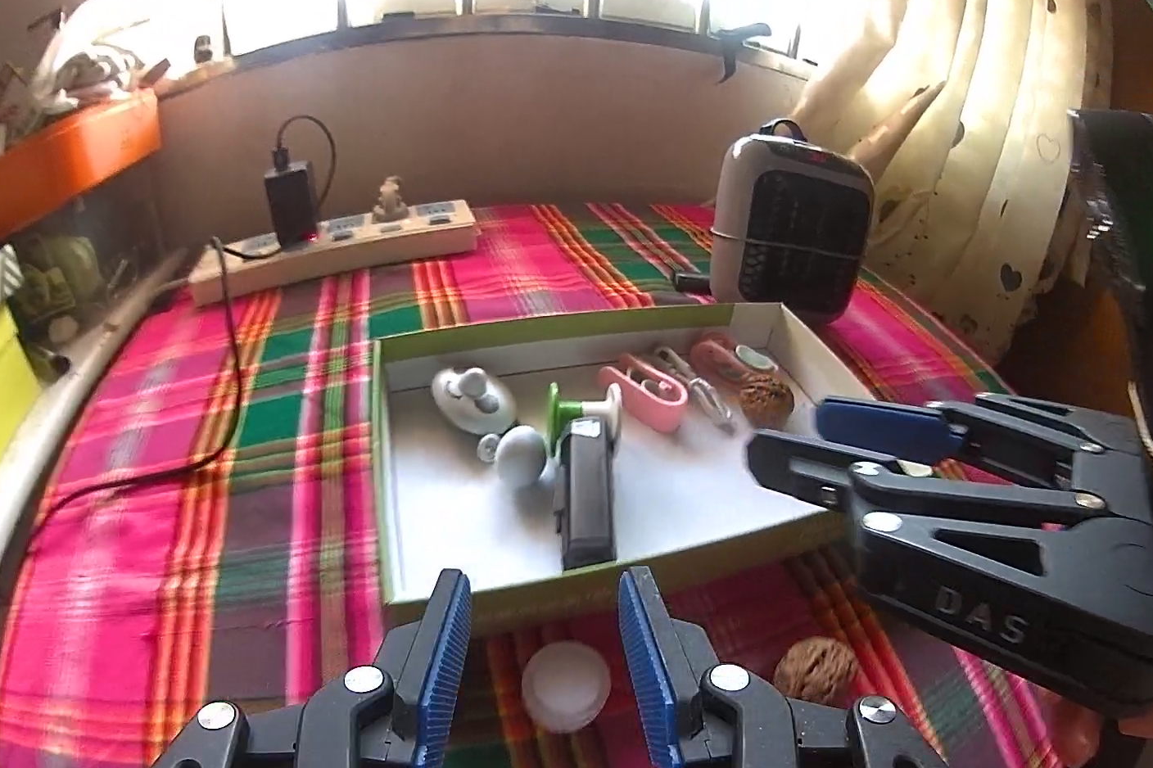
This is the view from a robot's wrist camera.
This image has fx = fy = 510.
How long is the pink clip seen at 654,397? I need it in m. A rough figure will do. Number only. 0.05
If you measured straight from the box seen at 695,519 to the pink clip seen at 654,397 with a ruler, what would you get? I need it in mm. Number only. 62
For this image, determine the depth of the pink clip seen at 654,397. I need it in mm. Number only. 235
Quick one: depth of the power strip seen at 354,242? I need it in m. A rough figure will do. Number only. 0.36
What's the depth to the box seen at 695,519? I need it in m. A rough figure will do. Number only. 0.21
